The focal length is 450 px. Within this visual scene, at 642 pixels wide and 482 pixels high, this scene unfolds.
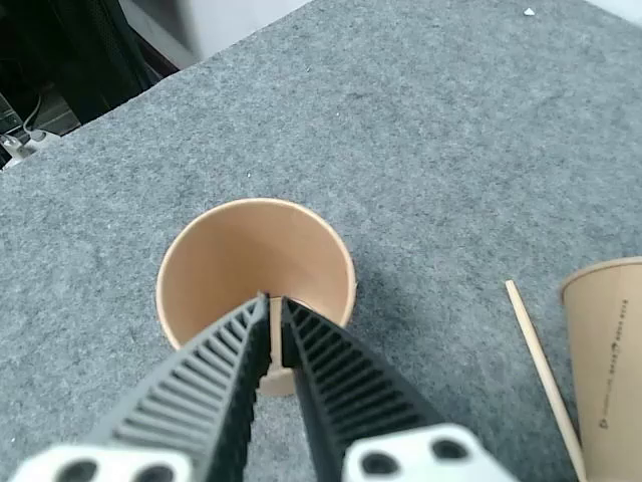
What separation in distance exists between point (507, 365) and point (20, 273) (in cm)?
27.5

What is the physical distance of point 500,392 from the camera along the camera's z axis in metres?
0.220

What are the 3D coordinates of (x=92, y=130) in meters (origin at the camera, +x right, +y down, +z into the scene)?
(-0.158, -0.078, 0.318)

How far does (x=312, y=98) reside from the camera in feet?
1.047

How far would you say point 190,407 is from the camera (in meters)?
0.087

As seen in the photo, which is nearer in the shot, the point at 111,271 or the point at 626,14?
the point at 111,271

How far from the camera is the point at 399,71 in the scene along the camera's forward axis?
0.327 m

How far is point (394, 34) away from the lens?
34.5cm

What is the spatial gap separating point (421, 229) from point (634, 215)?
0.123 m

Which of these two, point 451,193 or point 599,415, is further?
point 451,193

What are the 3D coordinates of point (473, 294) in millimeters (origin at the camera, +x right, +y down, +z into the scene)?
(83, 28, 244)

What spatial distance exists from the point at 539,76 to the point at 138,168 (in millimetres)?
278

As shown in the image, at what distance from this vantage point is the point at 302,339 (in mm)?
112

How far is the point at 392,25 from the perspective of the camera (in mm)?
350

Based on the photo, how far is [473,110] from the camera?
0.304 metres

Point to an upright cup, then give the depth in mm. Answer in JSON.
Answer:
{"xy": [252, 246], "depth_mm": 214}

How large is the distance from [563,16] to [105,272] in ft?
1.212

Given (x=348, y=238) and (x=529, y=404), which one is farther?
(x=348, y=238)
